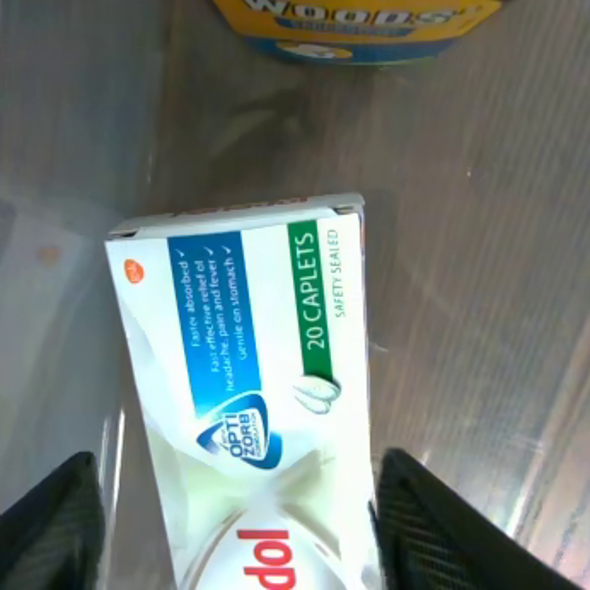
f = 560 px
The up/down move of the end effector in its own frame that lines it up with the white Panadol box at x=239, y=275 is 2.7 cm up.
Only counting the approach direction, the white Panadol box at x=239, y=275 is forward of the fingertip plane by 2.6 cm.
